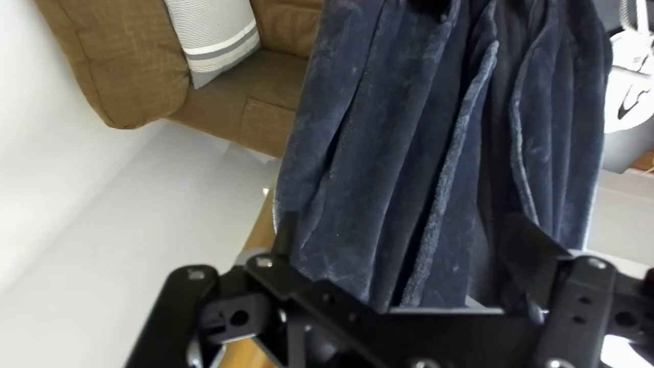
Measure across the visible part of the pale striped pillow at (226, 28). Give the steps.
Physical size ≈ 26.6 cm
Edge pixels: (180, 44), (255, 19)
Size in pixels = √((255 − 180)² + (44 − 19)²) = 79 px
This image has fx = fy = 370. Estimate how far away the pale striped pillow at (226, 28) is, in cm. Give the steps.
Distance = focal length × physical size ÷ size in pixels = 370 × 26.6 ÷ 79 = 124.6 cm
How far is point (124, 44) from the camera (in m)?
1.110
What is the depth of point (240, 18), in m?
1.237
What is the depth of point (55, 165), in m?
1.342
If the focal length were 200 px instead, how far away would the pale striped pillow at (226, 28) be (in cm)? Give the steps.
Distance = focal length × physical size ÷ size in pixels = 200 × 26.6 ÷ 79 = 67.3 cm
